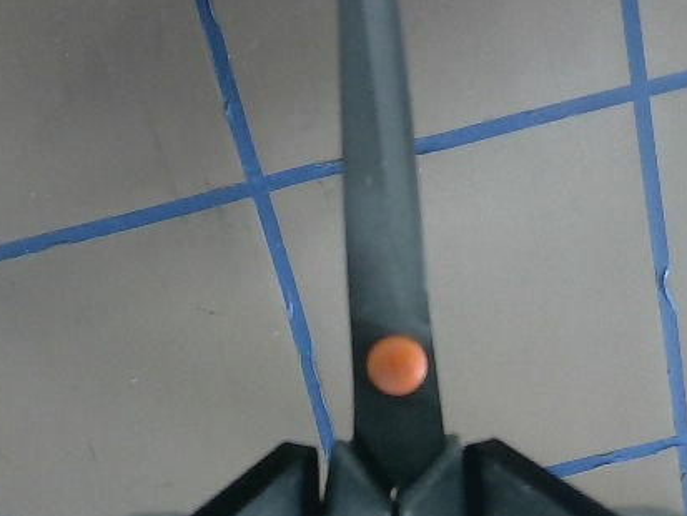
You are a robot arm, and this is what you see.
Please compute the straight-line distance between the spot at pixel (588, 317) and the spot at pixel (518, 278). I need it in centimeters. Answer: About 5.4cm.
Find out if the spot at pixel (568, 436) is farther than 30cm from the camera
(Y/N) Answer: Y
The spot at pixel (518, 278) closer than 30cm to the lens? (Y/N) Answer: N
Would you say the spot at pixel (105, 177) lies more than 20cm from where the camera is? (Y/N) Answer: Y
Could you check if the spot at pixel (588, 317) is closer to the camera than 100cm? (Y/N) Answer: Y
